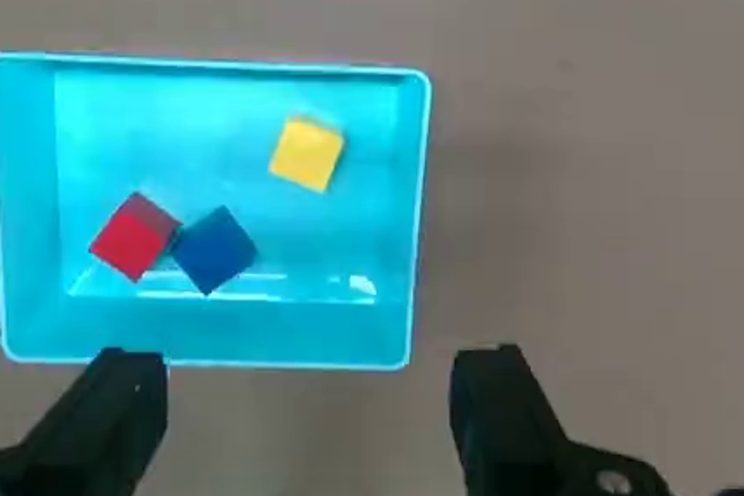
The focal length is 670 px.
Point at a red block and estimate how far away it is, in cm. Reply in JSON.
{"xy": [132, 241], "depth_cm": 55.3}
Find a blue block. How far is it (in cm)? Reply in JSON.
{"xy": [214, 250], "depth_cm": 56.8}
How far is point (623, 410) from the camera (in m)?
0.675
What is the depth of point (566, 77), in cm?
59.9
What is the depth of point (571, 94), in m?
0.603
